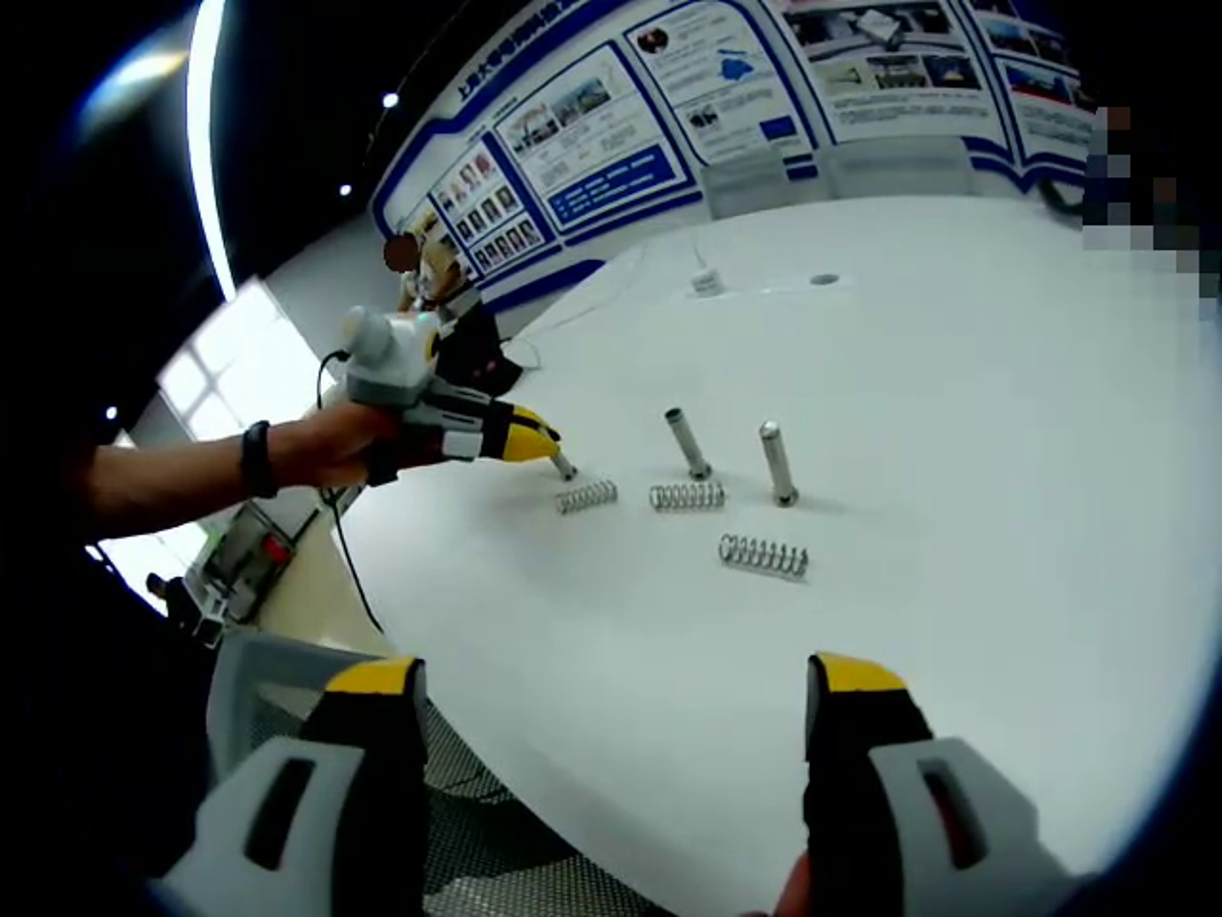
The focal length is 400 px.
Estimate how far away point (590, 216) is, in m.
2.328
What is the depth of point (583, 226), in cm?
242.0
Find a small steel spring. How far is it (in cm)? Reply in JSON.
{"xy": [707, 495], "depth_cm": 25.9}
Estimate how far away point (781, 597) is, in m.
0.193
